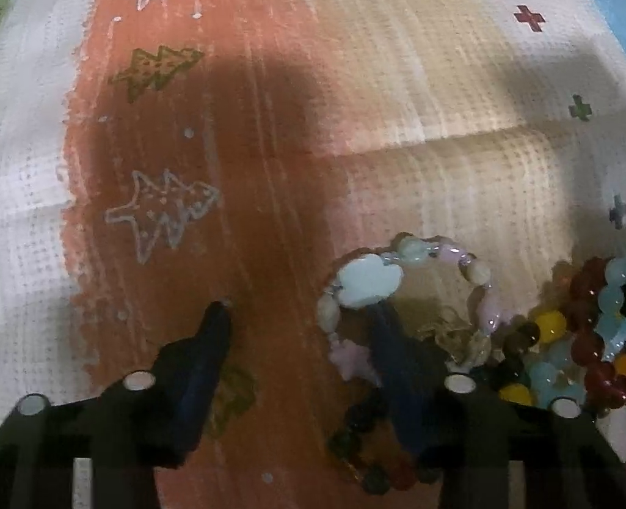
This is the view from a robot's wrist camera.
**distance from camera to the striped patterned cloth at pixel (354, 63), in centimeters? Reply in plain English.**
Looking through the camera, the striped patterned cloth at pixel (354, 63) is about 13.8 centimeters away.

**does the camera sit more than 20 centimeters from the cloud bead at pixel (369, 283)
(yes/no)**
No.

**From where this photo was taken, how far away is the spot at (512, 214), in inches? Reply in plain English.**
The depth of the spot at (512, 214) is 5.0 inches.

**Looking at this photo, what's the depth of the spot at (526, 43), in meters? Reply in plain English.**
In this image, the depth of the spot at (526, 43) is roughly 0.143 meters.

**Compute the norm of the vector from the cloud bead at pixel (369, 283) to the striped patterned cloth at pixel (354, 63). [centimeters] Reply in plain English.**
The distance from the cloud bead at pixel (369, 283) to the striped patterned cloth at pixel (354, 63) is 8.8 centimeters.

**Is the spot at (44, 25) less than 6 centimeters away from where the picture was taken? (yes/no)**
No.

